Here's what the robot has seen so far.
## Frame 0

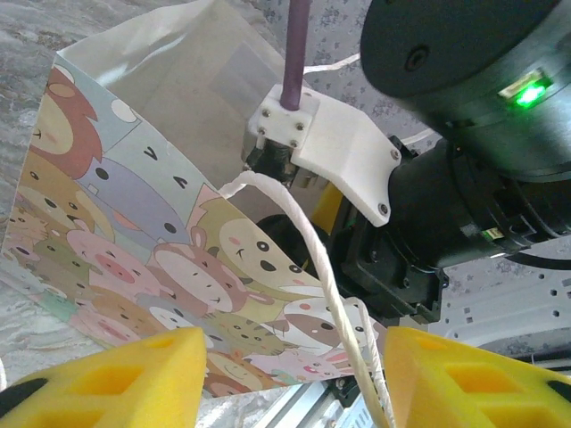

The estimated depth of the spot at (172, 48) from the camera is 20 cm.
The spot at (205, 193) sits 14 cm from the camera.
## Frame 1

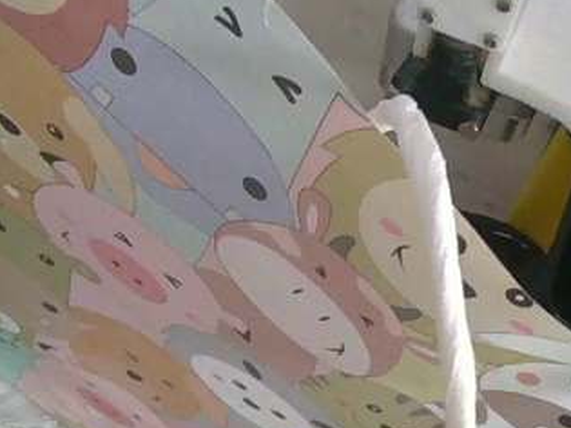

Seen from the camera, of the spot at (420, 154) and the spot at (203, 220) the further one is the spot at (203, 220).
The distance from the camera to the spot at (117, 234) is 21 cm.
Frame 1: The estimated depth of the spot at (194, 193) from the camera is 18 cm.
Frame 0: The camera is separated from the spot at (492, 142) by 9 cm.
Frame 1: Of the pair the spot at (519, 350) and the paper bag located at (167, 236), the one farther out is the paper bag located at (167, 236).
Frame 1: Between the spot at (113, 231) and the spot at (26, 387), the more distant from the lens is the spot at (26, 387).
